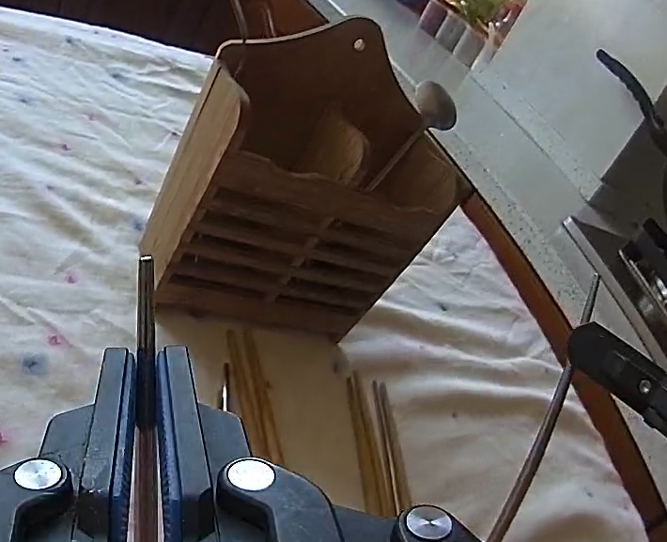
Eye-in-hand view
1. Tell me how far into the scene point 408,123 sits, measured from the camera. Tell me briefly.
Depth: 14.1 inches.
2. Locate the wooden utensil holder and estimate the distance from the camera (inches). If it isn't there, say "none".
298,211, 11.8 inches
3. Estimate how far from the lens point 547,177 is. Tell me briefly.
Looks like 33.7 inches.
